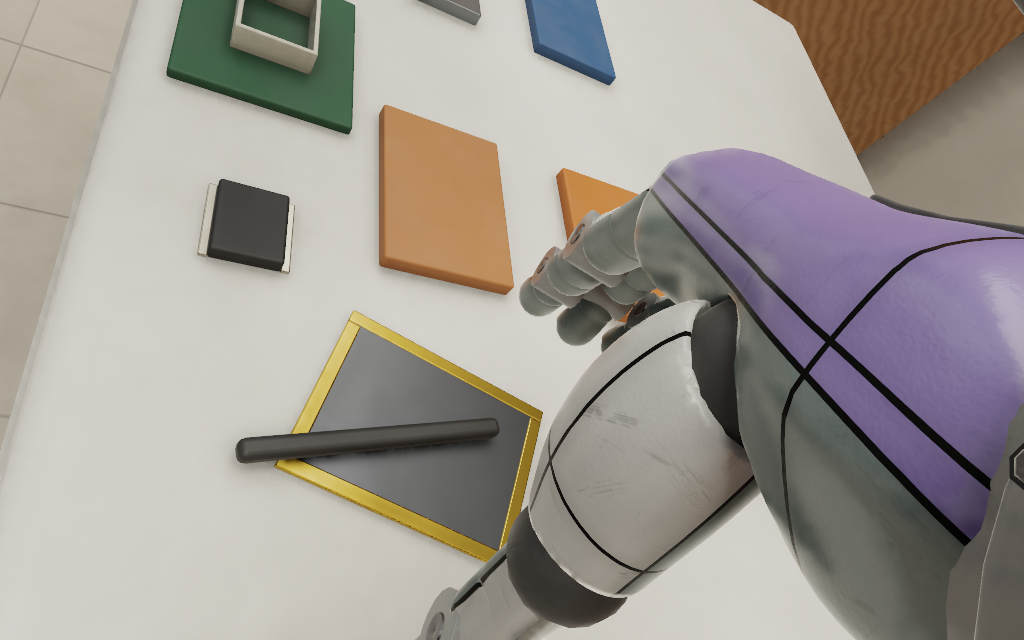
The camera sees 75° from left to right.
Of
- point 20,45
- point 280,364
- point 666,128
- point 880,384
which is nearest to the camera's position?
point 880,384

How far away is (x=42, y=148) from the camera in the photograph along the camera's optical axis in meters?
1.123

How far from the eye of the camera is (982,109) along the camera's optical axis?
1.773 metres

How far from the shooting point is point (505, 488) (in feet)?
1.208

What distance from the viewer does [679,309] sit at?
9.4 centimetres

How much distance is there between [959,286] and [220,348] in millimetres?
323

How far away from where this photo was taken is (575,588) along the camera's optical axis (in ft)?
0.342

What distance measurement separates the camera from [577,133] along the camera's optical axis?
0.585 metres

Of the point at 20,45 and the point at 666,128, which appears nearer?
the point at 666,128

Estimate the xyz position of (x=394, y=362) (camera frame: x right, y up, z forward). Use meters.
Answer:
(-0.066, -0.024, 0.370)

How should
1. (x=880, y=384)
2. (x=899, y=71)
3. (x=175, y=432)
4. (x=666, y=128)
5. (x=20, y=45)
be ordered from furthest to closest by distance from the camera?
(x=899, y=71) → (x=20, y=45) → (x=666, y=128) → (x=175, y=432) → (x=880, y=384)

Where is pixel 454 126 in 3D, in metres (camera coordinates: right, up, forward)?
(-0.043, 0.146, 0.502)

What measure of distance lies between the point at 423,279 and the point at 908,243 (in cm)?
35.8

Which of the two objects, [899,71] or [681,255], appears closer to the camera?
[681,255]

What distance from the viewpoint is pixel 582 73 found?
638 mm

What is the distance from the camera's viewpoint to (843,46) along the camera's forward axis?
59.39 inches

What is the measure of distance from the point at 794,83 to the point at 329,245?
2.622 ft

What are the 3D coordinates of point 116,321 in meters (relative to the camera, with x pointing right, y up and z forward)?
(-0.183, -0.001, 0.307)

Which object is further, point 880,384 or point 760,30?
point 760,30

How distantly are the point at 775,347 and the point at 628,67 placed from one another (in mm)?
685

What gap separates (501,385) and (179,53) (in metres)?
0.273

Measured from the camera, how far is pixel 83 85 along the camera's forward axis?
1.221 metres

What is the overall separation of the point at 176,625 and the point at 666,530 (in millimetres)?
247
